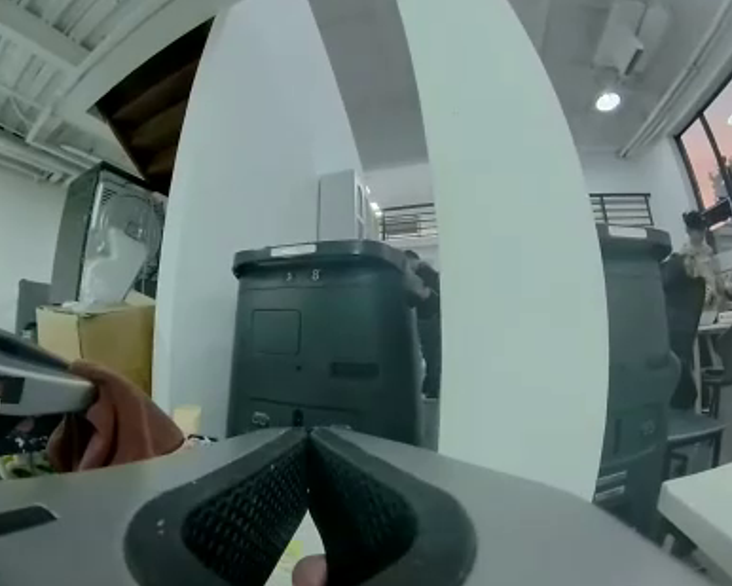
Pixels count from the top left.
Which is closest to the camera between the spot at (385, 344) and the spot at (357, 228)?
spot at (385, 344)
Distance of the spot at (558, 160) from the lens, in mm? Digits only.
340
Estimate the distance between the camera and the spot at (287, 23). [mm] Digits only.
1534
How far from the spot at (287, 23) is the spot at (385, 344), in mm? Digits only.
2277
